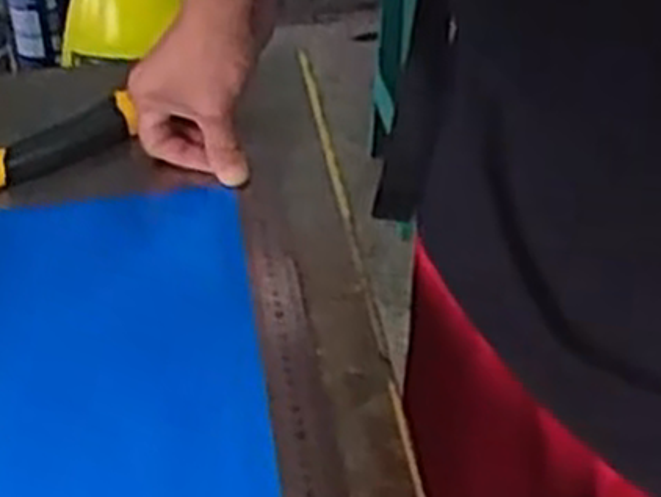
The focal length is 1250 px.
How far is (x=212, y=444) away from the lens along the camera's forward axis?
23.80 inches

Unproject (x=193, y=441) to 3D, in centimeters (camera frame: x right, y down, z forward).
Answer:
(-6.7, 9.5, 60.9)

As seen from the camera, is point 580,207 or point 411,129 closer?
point 580,207

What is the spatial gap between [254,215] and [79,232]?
0.121 m

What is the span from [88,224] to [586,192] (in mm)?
351

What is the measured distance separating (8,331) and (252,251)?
149 mm

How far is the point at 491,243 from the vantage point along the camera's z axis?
63.4 centimetres

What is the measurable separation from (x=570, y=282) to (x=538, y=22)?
0.126m

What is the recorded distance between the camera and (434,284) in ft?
2.425

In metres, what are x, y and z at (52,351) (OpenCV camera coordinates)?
(-0.154, 0.057, 0.684)

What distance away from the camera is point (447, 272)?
0.713m

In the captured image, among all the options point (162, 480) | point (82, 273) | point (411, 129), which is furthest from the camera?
point (82, 273)

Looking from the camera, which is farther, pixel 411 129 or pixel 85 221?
pixel 85 221

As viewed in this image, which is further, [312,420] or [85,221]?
[85,221]

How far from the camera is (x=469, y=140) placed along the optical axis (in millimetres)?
638

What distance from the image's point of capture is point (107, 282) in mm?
750

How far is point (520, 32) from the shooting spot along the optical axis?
61.3cm

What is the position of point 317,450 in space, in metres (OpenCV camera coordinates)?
(-0.006, 0.096, 0.592)

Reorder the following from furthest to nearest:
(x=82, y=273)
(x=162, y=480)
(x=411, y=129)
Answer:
(x=82, y=273) > (x=411, y=129) > (x=162, y=480)

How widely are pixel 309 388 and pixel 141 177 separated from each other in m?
0.276

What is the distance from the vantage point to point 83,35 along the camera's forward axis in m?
1.123

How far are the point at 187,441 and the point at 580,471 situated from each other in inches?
8.43

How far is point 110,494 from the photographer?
0.585 meters
